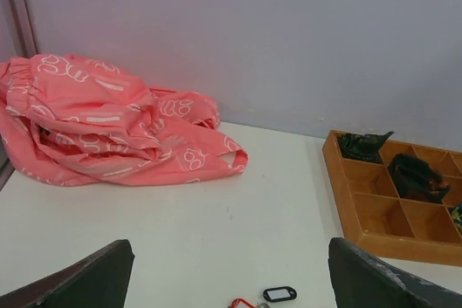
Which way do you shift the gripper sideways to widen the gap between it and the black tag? left
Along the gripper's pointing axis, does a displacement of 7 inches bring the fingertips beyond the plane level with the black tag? Yes.
